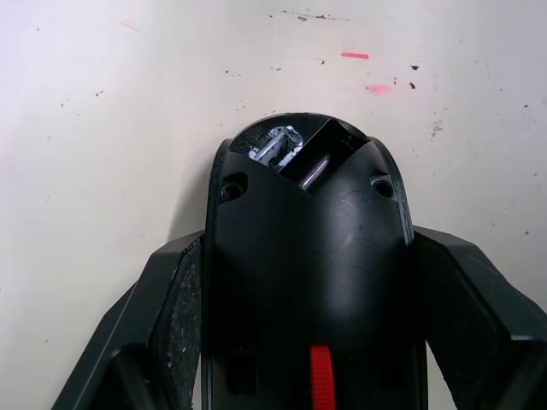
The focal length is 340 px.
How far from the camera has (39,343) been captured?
10.3 centimetres

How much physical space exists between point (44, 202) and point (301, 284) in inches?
3.99

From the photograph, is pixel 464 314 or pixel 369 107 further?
pixel 369 107

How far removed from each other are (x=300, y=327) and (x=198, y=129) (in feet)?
0.283

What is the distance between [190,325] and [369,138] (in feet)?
0.249

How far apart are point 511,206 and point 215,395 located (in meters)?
0.111

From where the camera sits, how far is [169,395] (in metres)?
0.062

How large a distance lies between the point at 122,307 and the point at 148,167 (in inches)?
2.95

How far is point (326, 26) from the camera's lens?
149 millimetres

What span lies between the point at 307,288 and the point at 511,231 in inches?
3.13

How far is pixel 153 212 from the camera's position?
118 mm

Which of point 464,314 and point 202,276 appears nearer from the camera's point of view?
point 464,314

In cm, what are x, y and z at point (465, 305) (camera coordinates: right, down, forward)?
(3.7, 1.9, 6.4)

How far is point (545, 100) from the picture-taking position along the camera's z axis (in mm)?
129

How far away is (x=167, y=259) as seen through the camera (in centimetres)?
7.2

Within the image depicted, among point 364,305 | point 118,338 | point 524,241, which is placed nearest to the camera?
point 118,338

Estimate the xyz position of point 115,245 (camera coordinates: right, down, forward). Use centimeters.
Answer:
(-5.4, 1.4, 11.4)

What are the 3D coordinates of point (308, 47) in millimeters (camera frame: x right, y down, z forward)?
(15, -68, 145)

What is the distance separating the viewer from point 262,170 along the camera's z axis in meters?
0.093

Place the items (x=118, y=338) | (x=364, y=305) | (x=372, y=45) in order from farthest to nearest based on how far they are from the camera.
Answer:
1. (x=372, y=45)
2. (x=364, y=305)
3. (x=118, y=338)

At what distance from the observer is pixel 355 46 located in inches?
5.67

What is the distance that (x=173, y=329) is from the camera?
63 mm

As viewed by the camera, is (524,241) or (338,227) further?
(524,241)
